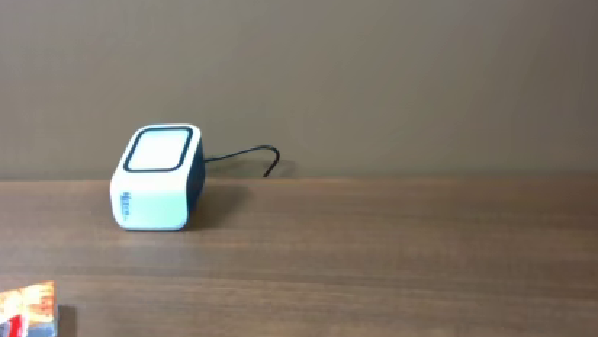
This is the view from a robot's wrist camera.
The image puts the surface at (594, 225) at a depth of 49.2cm.
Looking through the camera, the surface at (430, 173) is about 63.9cm away.
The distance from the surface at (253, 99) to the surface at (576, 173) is 42.3cm.
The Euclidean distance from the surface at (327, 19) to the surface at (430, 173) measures 24.1cm.
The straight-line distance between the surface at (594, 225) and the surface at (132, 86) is 56.7cm.
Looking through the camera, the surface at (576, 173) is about 61.9cm away.
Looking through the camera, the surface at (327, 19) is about 57.5cm away.
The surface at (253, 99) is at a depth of 62.1cm.
